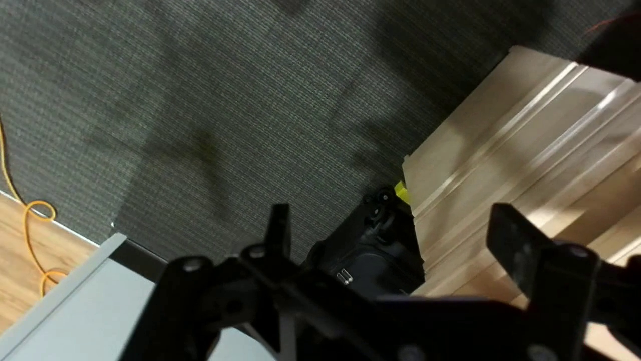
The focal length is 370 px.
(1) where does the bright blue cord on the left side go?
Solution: the cord on the left is actually yellow-orange, not blue, and it runs from the carpet down onto the wood-look floor.
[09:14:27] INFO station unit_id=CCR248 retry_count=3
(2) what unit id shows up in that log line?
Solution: the unit id in the log line is CCR248.
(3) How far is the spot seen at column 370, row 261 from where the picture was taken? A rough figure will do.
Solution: 0.95 m
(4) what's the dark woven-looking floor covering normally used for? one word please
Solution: flooring
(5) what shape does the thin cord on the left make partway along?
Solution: it curls into a small loop.
